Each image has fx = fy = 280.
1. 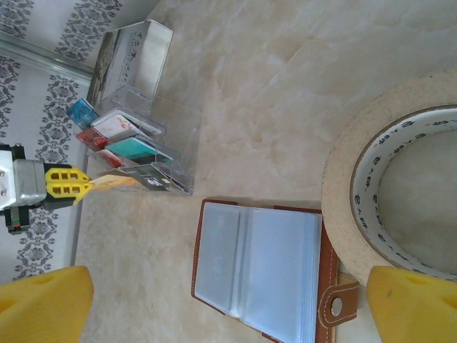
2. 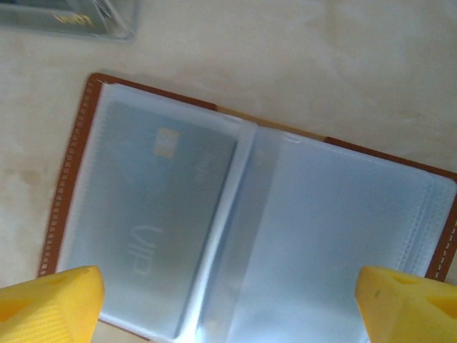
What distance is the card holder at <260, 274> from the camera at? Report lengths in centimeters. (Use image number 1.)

Looking through the camera, the card holder at <260, 274> is about 22.4 cm away.

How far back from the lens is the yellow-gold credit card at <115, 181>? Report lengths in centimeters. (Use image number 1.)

The yellow-gold credit card at <115, 181> sits 39.3 cm from the camera.

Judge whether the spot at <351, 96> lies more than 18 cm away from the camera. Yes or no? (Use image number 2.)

No.

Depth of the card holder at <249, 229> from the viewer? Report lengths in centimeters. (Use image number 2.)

The range from the camera to the card holder at <249, 229> is 10.7 cm.

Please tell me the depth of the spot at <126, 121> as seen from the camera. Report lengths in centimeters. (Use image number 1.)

The depth of the spot at <126, 121> is 30.3 cm.

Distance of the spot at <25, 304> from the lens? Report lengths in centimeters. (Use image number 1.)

Relative to the camera, the spot at <25, 304> sits at a depth of 6.6 cm.

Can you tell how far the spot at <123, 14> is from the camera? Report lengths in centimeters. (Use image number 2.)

The spot at <123, 14> appears at a camera distance of 11.9 cm.

